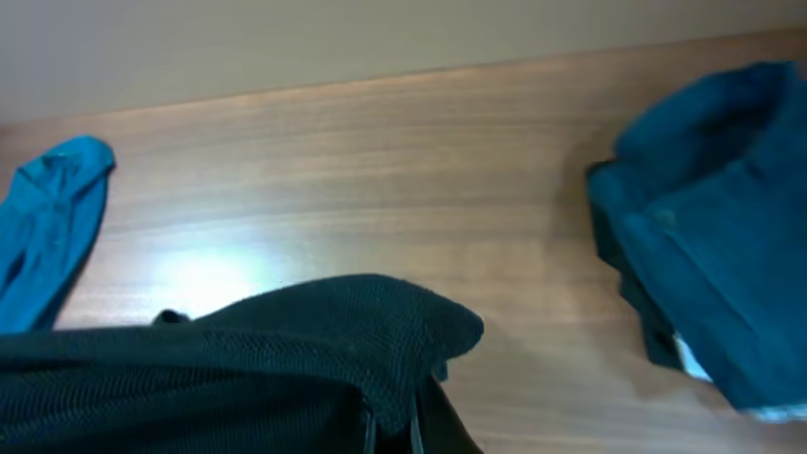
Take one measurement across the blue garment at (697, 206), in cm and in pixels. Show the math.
Physical size ≈ 28.2 cm
Edge pixels: (697, 82), (697, 361)
Size in pixels = 361 - 82 = 279 px
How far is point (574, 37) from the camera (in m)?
0.569
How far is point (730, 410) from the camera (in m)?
0.400
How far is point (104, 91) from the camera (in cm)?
69.5
